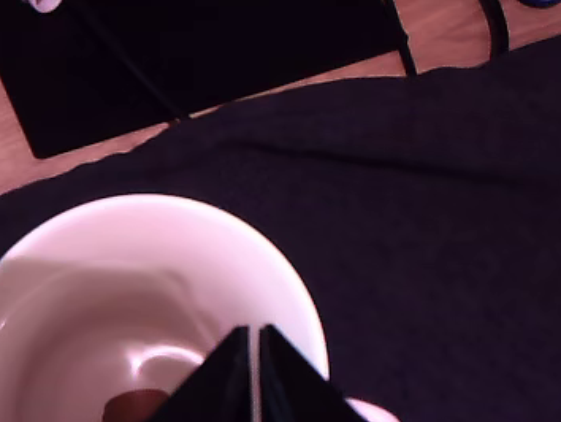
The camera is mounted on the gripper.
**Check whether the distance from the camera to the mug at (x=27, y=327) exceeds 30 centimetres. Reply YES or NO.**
NO

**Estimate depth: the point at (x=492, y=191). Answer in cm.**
27.8 centimetres

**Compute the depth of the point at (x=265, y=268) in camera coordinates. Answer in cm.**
17.4 centimetres

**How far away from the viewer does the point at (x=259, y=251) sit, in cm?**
17.4 centimetres

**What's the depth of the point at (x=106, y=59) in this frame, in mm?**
292 millimetres

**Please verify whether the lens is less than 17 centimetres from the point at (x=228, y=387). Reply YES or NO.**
YES

